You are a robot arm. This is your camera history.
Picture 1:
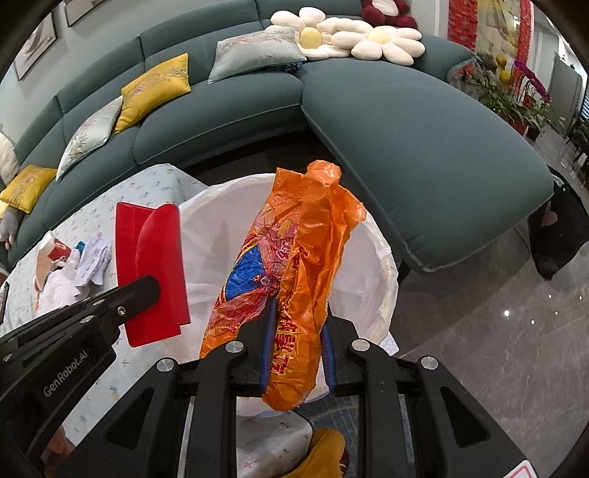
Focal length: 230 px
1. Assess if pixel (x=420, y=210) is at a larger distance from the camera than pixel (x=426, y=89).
no
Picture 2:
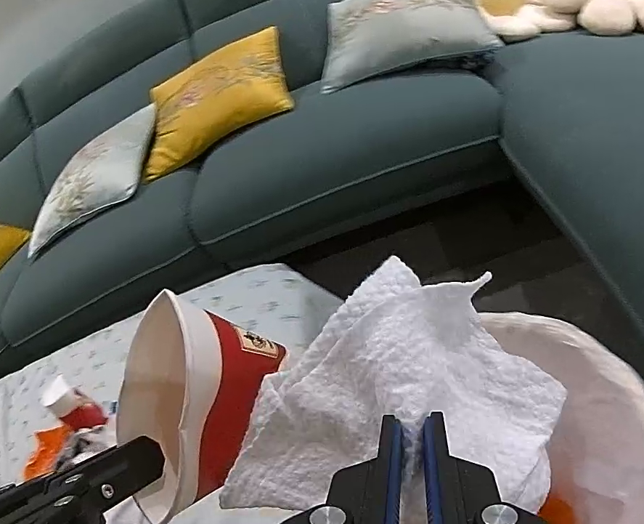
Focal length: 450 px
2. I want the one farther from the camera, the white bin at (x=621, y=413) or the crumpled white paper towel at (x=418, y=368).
The white bin lies farther out.
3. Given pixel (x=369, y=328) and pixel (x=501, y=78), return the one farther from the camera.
Farther: pixel (x=501, y=78)
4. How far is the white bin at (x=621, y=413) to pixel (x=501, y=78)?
Close to 843 millimeters.
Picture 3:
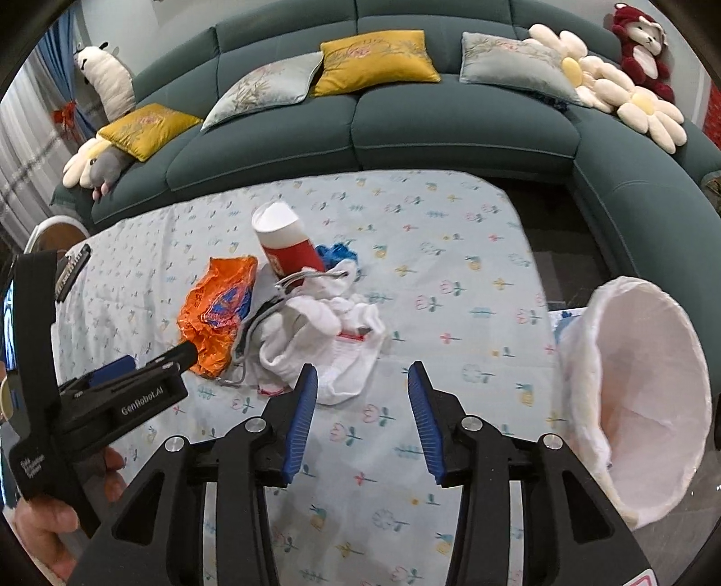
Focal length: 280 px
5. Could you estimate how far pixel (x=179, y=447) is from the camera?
Around 62 millimeters.
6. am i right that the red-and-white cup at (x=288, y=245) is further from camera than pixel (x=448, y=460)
yes
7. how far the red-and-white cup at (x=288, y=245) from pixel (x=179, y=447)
My estimate is 179 millimeters.
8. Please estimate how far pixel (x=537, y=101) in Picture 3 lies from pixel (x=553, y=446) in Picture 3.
About 1016 millimeters apart.
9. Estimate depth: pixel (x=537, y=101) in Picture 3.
Approximately 590 millimeters.
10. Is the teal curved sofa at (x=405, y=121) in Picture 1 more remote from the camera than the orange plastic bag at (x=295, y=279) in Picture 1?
yes
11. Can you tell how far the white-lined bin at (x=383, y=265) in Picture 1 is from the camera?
About 196 millimeters.
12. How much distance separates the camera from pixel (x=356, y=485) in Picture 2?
88 millimeters from the camera.
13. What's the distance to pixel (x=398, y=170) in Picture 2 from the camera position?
Roughly 895 millimeters.
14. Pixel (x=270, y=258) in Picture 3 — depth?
233 millimeters from the camera.
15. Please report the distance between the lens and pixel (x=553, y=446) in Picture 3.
Maybe 61 millimeters.
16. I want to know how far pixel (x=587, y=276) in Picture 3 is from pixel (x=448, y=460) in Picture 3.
Around 973 millimeters, point to point.
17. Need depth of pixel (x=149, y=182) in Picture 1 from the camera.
Pixel (x=149, y=182) in Picture 1 sits about 358 millimeters away.
